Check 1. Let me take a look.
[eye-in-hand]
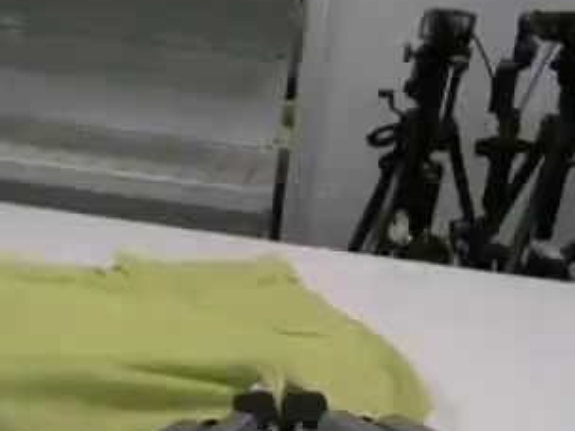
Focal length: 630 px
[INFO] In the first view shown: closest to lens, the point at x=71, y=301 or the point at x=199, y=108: the point at x=71, y=301
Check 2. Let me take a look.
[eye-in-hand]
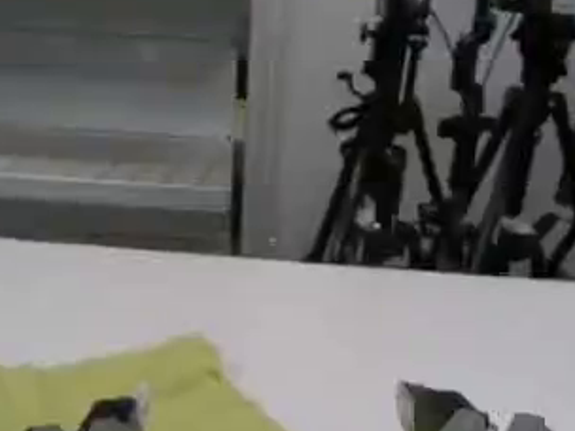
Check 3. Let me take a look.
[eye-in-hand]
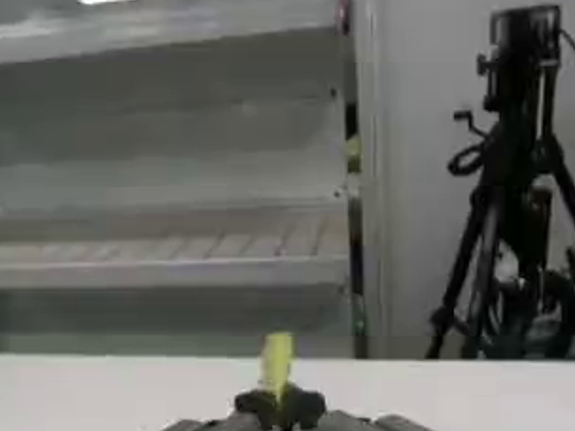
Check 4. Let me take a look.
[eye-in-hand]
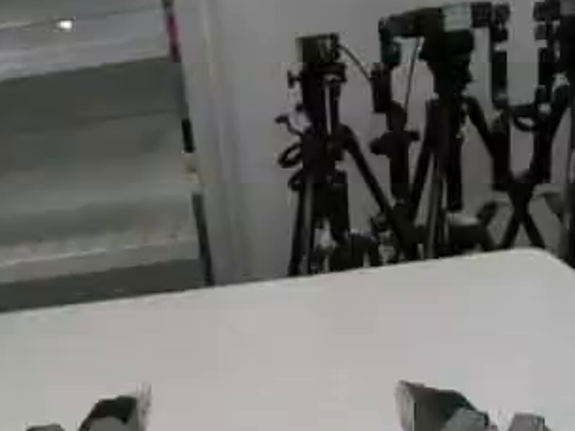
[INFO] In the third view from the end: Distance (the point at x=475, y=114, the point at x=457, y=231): 20.4 cm
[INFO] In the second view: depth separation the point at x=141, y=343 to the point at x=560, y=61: 68.0 cm
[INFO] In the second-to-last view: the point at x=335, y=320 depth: 129.9 cm
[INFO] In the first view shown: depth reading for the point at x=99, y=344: 36.8 cm
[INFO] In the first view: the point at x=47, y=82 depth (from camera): 144.2 cm
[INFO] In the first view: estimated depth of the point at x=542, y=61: 127.4 cm
